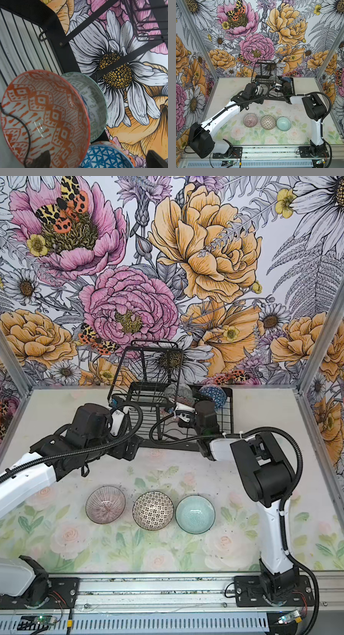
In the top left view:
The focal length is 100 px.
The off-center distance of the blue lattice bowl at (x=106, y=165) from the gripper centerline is two centimetres to the right.
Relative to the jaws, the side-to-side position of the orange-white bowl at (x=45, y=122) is eight centimetres to the left.
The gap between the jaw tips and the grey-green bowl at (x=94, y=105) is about twelve centimetres.
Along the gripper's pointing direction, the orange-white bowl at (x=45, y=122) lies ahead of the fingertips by seven centimetres.
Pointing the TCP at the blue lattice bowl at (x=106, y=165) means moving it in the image down.
